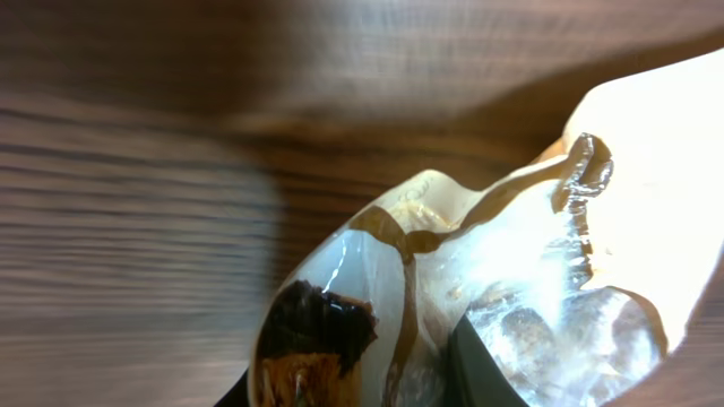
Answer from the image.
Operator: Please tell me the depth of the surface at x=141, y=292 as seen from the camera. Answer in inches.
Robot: 5 in
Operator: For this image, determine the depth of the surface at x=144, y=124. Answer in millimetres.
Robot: 90 mm
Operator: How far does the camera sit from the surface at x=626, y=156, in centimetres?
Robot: 12 cm
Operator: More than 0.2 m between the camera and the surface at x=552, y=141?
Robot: No
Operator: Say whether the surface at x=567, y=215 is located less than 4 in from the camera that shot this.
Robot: No
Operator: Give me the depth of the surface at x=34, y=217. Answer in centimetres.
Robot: 10 cm
